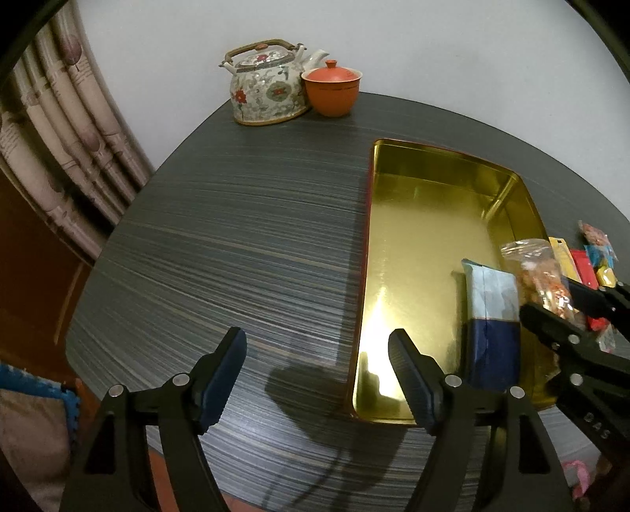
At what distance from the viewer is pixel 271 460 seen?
0.419ft

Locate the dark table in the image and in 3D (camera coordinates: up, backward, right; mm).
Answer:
[236,243], at (21, -218, -74)

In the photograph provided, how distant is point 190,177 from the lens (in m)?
0.277

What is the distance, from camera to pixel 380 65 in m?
0.314

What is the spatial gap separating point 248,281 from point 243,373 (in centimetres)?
7.6

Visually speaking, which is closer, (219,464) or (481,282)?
(219,464)

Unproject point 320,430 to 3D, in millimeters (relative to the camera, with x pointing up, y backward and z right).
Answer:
(-112, -139, 3)

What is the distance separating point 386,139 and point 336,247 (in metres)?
0.117

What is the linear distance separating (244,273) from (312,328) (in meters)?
0.075

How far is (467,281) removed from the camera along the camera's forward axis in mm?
172

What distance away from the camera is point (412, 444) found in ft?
0.414

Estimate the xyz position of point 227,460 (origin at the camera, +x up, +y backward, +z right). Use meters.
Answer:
(-0.142, -0.126, -0.064)

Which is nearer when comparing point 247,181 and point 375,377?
point 375,377

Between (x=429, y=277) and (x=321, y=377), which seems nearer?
(x=321, y=377)

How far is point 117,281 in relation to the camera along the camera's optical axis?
0.678 feet

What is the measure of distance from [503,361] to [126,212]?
1.479ft

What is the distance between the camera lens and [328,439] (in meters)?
0.135

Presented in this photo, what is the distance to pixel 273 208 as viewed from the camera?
23.6cm
